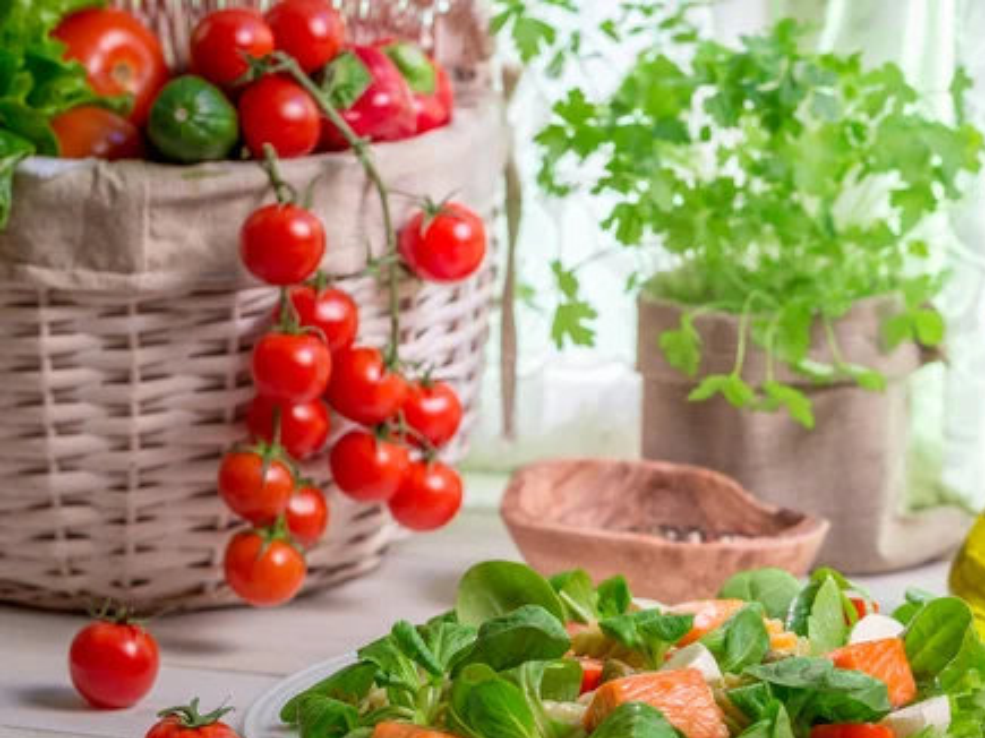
<question>Estimate the true distance between the wooden bowl @ <639, 517> and the salmon piece @ <666, 700>. (in metres) Number only.</question>
<answer>0.36</answer>
<question>Estimate depth: the burlap plant pot cover @ <795, 453>. (in metres) Number only.</question>
<answer>1.31</answer>
<question>Report the point-to-point distance between the burlap plant pot cover @ <795, 453> and the spot at pixel <304, 318>. (in metres) Number only.</question>
<answer>0.26</answer>
<question>How far is the spot at pixel <940, 616> from the spot at pixel <766, 191>? (in metres) Number only.</question>
<answer>0.33</answer>
